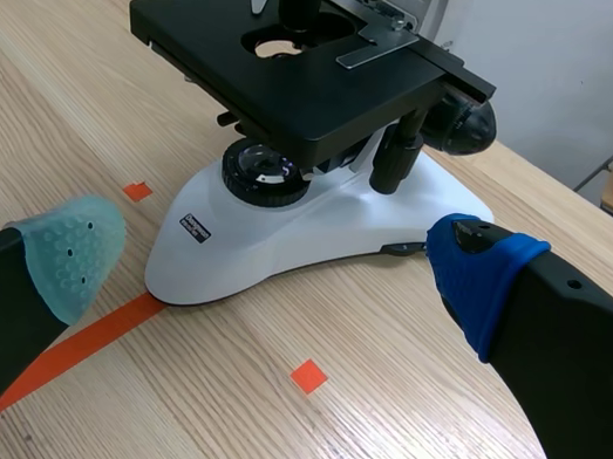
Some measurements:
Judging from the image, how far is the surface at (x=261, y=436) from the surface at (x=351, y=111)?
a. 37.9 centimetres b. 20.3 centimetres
b. 20.3 centimetres
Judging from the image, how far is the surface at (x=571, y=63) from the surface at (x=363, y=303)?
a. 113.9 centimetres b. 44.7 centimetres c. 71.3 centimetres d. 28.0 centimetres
a. 113.9 centimetres
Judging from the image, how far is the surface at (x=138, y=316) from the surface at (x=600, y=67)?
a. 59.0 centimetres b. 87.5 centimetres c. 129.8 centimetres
c. 129.8 centimetres
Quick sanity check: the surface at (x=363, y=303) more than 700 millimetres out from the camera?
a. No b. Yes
a. No
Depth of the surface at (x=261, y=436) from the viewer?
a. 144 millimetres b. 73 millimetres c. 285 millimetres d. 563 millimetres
c. 285 millimetres
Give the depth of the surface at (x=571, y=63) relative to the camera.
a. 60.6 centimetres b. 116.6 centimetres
b. 116.6 centimetres
